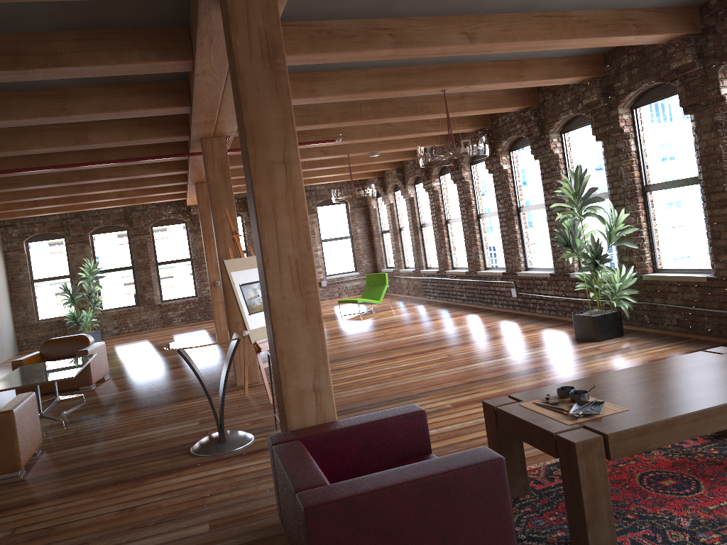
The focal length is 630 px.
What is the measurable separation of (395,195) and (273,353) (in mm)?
12613

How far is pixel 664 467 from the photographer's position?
12.0 ft

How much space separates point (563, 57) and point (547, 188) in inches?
89.1

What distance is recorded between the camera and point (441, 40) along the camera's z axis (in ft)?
17.8

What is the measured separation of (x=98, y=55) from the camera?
465cm

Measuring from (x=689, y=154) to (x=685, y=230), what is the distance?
849mm

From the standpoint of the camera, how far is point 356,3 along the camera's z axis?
4.86 meters

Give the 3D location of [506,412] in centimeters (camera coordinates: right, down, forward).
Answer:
(76, 90, 336)

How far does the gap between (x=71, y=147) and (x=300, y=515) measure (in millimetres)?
6240

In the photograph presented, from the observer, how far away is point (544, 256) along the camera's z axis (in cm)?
982

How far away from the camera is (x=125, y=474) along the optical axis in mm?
4968

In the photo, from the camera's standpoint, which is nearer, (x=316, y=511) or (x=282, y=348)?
(x=316, y=511)

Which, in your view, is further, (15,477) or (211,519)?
(15,477)

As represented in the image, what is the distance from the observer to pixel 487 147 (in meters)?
6.97

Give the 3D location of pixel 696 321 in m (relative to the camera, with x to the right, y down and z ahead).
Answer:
(3.61, 0.84, 6.83)

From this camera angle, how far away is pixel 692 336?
6.87 meters

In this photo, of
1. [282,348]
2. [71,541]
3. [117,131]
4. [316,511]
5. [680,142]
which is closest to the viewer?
[316,511]

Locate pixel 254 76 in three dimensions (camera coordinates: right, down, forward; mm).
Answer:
(-605, -929, 3492)

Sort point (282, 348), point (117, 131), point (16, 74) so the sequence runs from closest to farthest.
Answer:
point (282, 348)
point (16, 74)
point (117, 131)

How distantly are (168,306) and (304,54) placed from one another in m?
12.5

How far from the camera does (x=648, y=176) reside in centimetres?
747

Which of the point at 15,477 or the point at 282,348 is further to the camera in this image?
the point at 15,477

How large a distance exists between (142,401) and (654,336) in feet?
20.1
